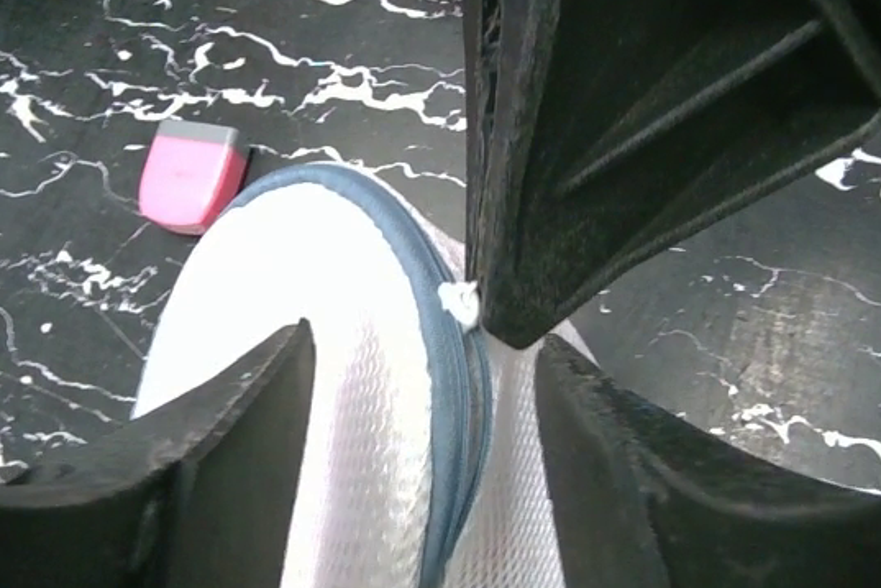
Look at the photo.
Q1. If grasping right here misses the small pink block at pixel (191, 174), was the gripper too far to the left or right in the camera view?
A1. Right

Q2. If you pull the laundry bag at pixel (307, 288) toward the centre of the photo, on which side of it are you, right or left?
A2. Right

